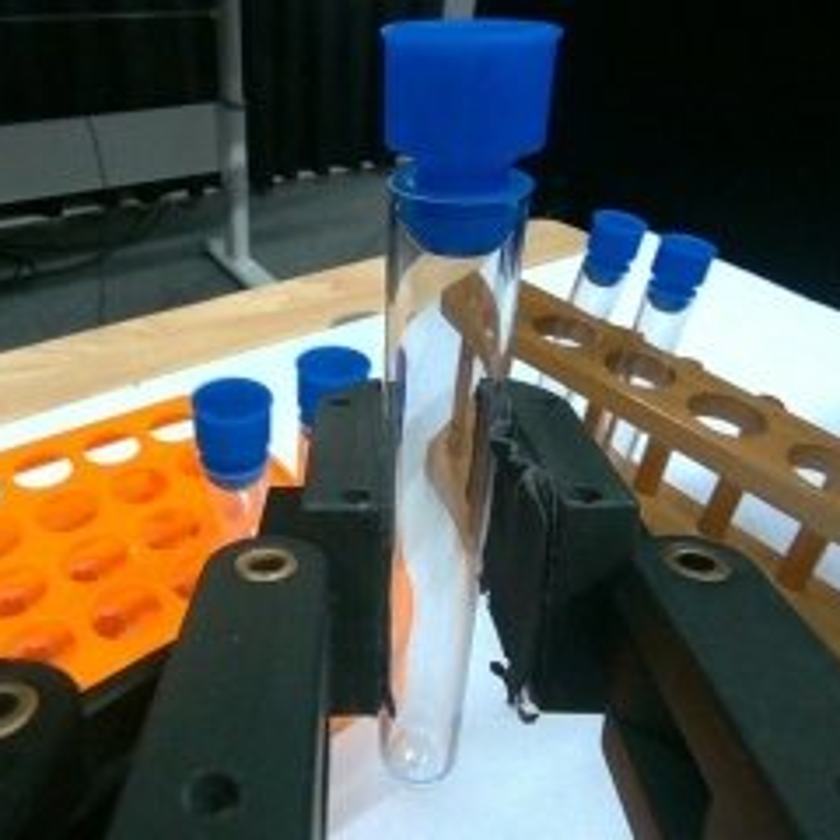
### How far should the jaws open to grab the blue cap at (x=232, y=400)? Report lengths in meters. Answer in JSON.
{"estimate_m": 0.014}

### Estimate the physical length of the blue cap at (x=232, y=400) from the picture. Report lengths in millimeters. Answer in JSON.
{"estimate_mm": 22}

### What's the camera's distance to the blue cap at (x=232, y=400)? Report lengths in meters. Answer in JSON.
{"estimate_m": 0.153}

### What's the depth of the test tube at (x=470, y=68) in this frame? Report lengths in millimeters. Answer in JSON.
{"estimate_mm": 55}

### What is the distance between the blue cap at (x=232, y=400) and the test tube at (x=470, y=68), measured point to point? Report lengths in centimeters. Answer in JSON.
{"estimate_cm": 10.6}

